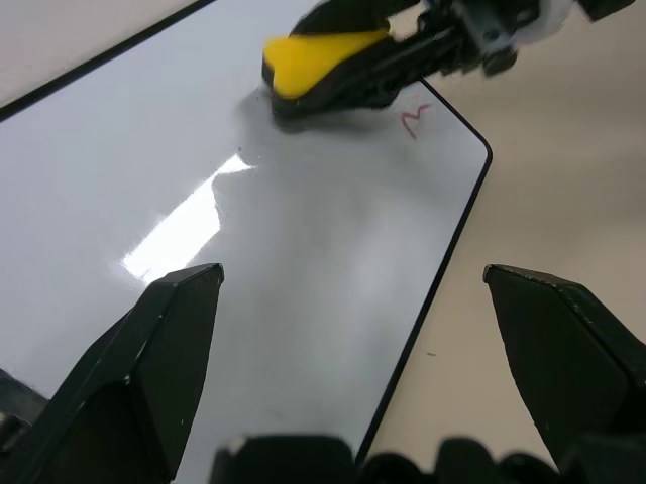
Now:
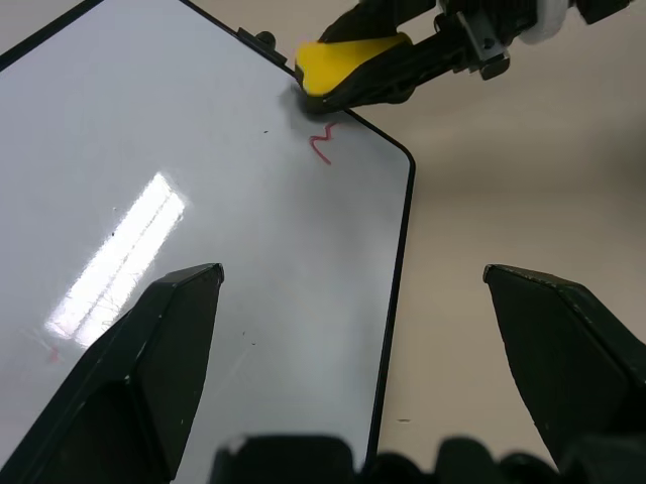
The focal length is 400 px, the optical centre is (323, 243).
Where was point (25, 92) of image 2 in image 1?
[189, 28]
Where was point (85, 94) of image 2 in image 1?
[230, 38]
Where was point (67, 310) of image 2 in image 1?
[191, 194]
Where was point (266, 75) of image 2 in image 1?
hidden
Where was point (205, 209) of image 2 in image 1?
[304, 147]
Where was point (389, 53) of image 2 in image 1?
moved
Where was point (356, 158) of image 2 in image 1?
[438, 138]
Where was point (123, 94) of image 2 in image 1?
[258, 43]
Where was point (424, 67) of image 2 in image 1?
moved
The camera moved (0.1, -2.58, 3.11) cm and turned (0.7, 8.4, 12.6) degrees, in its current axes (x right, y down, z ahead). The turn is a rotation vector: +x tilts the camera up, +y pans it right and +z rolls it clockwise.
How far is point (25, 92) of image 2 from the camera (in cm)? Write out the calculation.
Match in image 1: (189, 28)
Lens distortion: small
With the camera's turn undone = (189, 28) rotated by (-0.7, -8.4, -12.6) degrees = (74, 62)
Disparity in x = 74 - 25 = 49 px
Pixels from centre = 74 - 323 = -249 px
Depth = (focal length × move right - pixels from centre × move ahead) / disparity = (400 × 0.1 - (-249) × 3.11) / 49 = (40 - (-774.39)) / 49 = 814.39 / 49 = 16.6 cm
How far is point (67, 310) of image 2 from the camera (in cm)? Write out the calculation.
Match in image 1: (191, 194)
Lens distortion: small
With the camera's turn undone = (191, 194) rotated by (-0.7, -8.4, -12.6) degrees = (115, 234)
Disparity in y = 234 - 310 = -76 px
Pixels from centre = 234 - 243 = -9 px
Depth = (focal length × move down - pixels from centre × move ahead) / disparity = (400 × (-2.58) - (-9) × 3.11) / (-76) = (-1032 - (-27.99)) / (-76) = -1004.01 / (-76) = 13.2 cm
